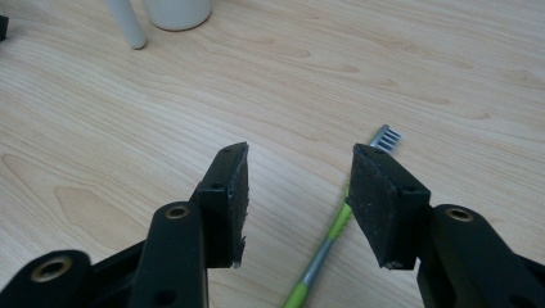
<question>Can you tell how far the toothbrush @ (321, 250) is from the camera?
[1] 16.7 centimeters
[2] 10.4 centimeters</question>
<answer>[1] 16.7 centimeters</answer>
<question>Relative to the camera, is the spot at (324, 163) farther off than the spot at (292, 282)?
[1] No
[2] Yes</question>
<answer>[2] Yes</answer>
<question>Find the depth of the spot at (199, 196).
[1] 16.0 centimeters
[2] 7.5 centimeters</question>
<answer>[2] 7.5 centimeters</answer>
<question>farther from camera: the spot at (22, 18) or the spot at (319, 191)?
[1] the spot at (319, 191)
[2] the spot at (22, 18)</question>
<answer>[2] the spot at (22, 18)</answer>
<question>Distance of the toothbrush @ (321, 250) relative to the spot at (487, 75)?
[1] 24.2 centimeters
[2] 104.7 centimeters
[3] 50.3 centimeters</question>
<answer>[1] 24.2 centimeters</answer>
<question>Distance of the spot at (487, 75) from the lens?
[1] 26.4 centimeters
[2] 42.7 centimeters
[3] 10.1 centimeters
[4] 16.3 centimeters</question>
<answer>[1] 26.4 centimeters</answer>
